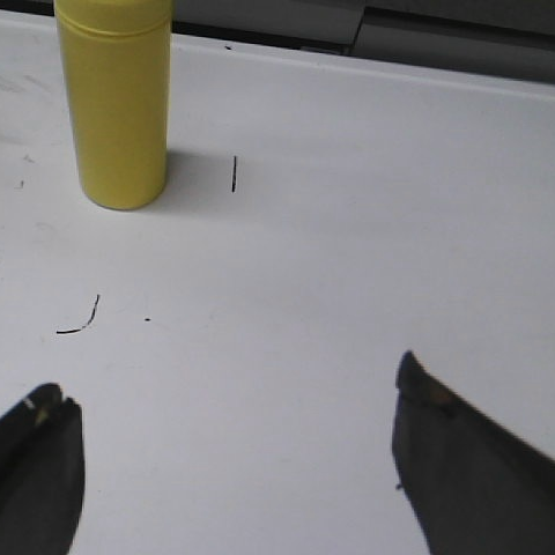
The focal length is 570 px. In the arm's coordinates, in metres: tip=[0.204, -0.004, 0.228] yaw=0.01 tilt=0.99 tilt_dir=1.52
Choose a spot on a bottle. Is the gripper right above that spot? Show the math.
Bottle: at (115, 41)
Where the gripper would land: below the picture
Gap right in the picture ≈ -0.053 m
Gap up in the picture ≈ 0.225 m
Picture right, in the arm's axes = (cos(yaw), sin(yaw)) = (cos(0.01), sin(0.01)) = (1.000, 0.010)
Picture up, in the arm's axes = (-sin(yaw), cos(yaw)) = (-0.010, 1.000)
Move = gap right · picture right + gap up · picture up = -0.053 · (1.000, 0.010) + 0.225 · (-0.010, 1.000) = (-0.055, 0.224) m
Target = tip + move = (0.204, -0.004) + (-0.055, 0.224) = (0.149, 0.220) m
Distance to move = √((-0.055)² + 0.224²) = 0.231 m
Lined up (within 0.02 m)? 0.231 ≥ 0.02, so no
